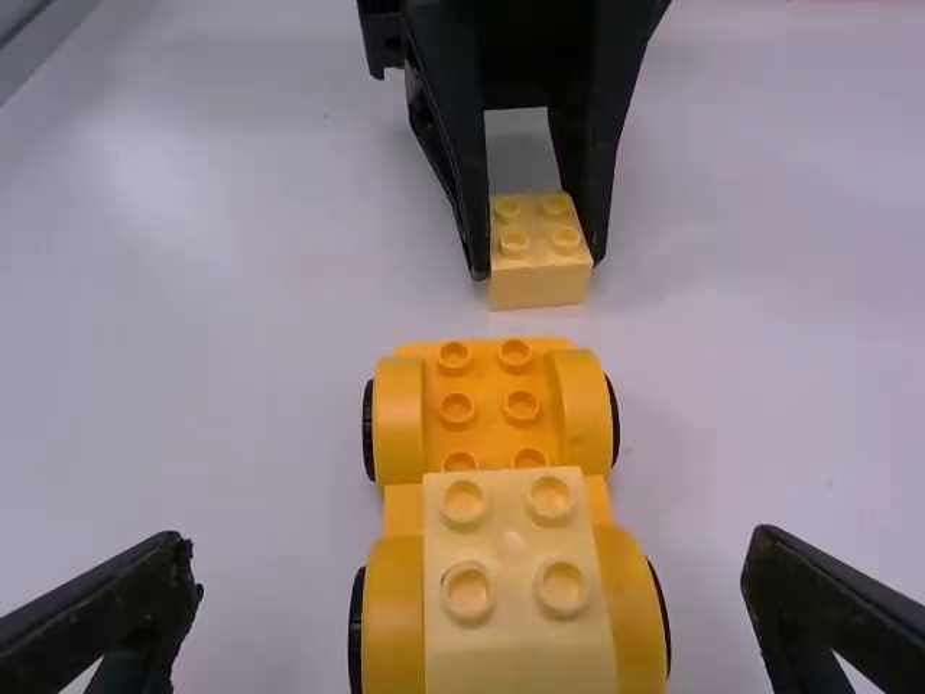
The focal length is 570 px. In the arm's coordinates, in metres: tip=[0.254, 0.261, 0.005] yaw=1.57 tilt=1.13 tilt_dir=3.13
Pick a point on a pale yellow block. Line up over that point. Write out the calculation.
Pale yellow block: at (513, 580)
Spot straight below the gripper: (468, 573)
Error right in the image ≈ 0.008 m
Error up in the image ≈ 0.000 m
Image right, in the arm's axes = (cos(yaw), sin(yaw)) = (cos(1.57), sin(1.57)) = (0.001, 1.000)
Image up, in the arm's axes = (-sin(yaw), cos(yaw)) = (-1.000, 0.001)
Move = error right × image right + error up × image up = 0.008 × (0.001, 1.000) + 0.000 × (-1.000, 0.001) = (0.000, 0.008) m
New position = tip + move = (0.254, 0.261) + (0.000, 0.008) = (0.254, 0.269) m
Length of the move = √(0.000² + 0.008²) = 0.008 m
Lined up before moving (within 0.02 m)? 0.008 < 0.02, so yes
